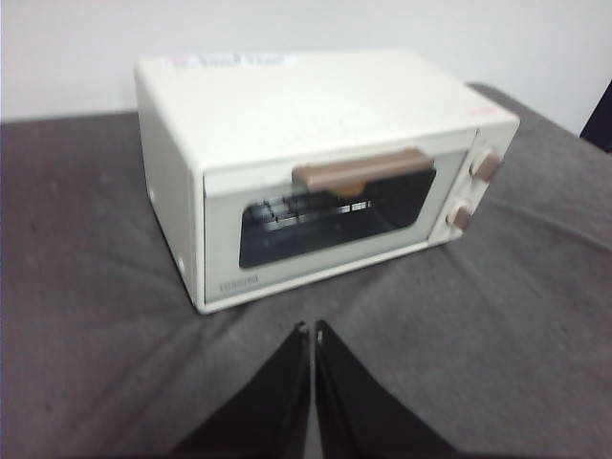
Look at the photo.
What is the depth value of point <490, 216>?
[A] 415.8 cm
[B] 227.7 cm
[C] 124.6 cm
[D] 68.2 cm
D
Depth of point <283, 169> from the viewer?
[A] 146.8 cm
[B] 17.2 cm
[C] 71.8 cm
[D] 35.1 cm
D
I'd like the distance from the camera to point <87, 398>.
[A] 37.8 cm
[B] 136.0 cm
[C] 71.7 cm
A
